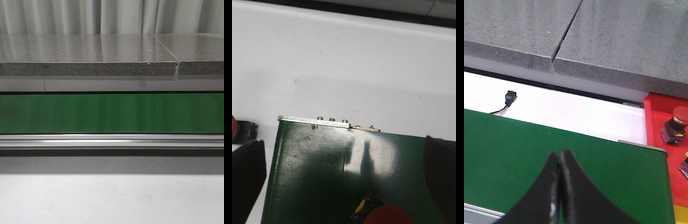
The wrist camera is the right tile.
The fingertips would come level with the red tray at pixel x=653, y=120 after a forward move of 0.364 m.
The lateral shift required before the jaws line up with the red tray at pixel x=653, y=120 is 0.201 m right.
